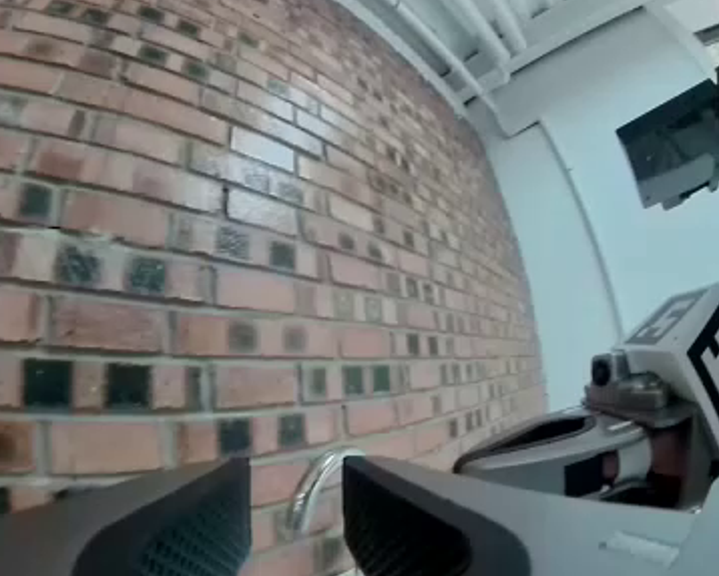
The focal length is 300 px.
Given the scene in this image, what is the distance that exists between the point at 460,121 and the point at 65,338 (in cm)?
180.8

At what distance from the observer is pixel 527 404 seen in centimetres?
106.8

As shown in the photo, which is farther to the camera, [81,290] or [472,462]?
[81,290]

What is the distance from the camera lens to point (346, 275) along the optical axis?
507mm

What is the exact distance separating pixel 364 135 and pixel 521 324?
3.168 feet

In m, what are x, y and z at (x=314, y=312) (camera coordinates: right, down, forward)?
(-0.065, 0.035, 0.435)

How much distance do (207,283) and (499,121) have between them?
1923 millimetres

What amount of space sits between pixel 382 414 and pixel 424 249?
1.346 ft

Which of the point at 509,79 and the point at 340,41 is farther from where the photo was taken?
the point at 509,79

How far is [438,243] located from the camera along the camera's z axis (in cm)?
80.8

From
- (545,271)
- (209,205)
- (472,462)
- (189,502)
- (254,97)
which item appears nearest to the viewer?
(189,502)

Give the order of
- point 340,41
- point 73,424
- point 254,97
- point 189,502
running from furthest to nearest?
point 340,41
point 254,97
point 73,424
point 189,502

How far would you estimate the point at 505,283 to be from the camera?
1.168 m

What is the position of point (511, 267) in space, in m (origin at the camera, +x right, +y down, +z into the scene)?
(0.657, -0.092, 1.295)

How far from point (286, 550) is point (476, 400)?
1.991ft

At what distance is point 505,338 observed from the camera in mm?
1021

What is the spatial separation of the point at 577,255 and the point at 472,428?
3.672 ft

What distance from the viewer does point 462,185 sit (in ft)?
3.700

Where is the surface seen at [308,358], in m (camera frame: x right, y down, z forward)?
(-0.069, 0.097, 0.404)

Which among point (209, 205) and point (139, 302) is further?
point (209, 205)

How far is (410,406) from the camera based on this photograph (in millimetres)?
545

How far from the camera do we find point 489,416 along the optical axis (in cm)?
79.3

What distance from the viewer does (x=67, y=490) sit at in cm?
15.7
